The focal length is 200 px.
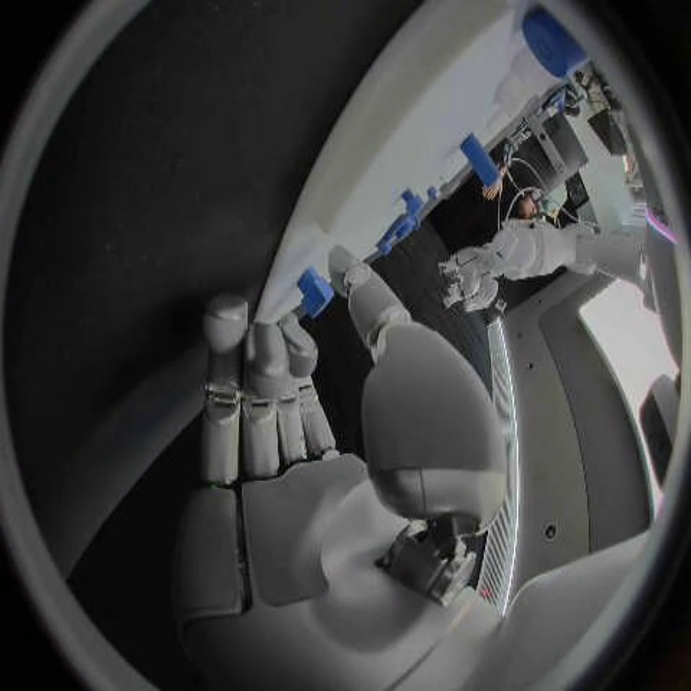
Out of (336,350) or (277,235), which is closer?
(277,235)

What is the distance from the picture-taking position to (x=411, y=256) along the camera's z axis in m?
1.424

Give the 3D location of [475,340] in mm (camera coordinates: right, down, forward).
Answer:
(1531, -35, 1884)

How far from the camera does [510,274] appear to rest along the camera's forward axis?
0.293m

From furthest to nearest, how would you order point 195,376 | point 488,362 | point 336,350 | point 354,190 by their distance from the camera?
point 488,362 > point 336,350 > point 195,376 > point 354,190

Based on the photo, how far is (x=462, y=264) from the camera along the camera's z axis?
0.348 m

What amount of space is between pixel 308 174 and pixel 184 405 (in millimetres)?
184

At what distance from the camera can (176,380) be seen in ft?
0.333

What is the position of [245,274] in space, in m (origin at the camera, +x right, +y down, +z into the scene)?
(-0.049, -0.029, 0.091)

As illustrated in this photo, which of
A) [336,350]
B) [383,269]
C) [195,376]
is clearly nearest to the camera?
[195,376]

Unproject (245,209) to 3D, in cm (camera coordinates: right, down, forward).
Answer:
(-3.4, -3.9, 5.9)

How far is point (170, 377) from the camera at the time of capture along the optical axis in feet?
0.303

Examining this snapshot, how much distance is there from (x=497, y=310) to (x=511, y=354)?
2.456 ft

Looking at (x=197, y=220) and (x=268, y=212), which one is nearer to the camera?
(x=197, y=220)

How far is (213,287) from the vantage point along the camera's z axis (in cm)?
7.6

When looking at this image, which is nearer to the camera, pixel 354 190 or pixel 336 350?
pixel 354 190

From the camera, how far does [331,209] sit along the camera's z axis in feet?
0.240

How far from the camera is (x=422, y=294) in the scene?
1.329 meters

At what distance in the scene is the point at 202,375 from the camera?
0.444ft

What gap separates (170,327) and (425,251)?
2.006 m

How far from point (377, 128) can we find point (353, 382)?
0.683 m

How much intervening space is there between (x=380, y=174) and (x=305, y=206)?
34 mm

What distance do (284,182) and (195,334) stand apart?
7.8cm
